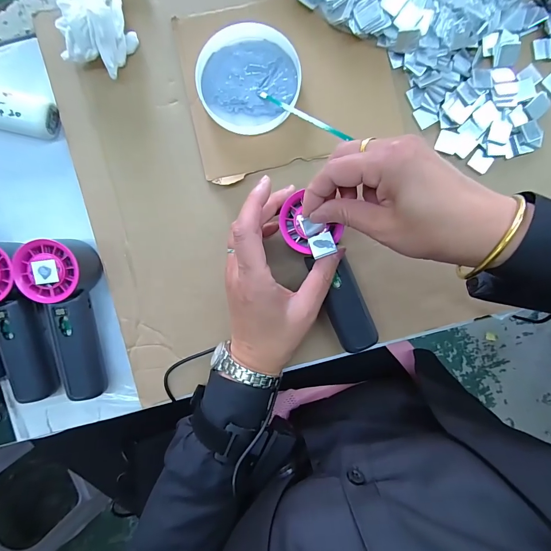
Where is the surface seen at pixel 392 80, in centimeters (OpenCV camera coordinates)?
(11.9, -19.9, 34.2)

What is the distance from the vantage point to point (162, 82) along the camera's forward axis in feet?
1.129

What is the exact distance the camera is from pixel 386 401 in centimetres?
34.5

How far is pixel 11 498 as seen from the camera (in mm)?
1106

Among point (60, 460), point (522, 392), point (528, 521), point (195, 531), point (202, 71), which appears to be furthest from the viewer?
point (60, 460)

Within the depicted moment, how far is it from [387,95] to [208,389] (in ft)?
1.125

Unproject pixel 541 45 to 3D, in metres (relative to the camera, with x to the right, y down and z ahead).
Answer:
(0.268, -0.232, 0.339)

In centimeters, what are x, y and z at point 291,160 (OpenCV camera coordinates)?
(1.6, -11.8, 34.4)

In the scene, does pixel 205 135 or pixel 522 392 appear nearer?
pixel 205 135

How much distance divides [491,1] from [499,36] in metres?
0.042

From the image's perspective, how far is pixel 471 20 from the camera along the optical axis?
309 mm

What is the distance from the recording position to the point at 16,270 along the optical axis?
0.301 metres

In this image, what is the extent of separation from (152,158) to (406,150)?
25.5cm

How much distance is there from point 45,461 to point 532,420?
1.653m

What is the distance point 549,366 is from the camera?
1.072 m

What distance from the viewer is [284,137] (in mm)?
343

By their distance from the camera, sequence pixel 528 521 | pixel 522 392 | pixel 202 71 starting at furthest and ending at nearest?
pixel 522 392 → pixel 202 71 → pixel 528 521

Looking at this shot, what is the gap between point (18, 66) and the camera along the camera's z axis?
334 mm

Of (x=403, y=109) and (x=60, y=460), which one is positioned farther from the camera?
(x=60, y=460)

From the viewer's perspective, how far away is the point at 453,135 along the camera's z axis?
0.339 meters

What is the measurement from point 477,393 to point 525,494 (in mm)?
1085

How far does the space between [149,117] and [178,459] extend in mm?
332
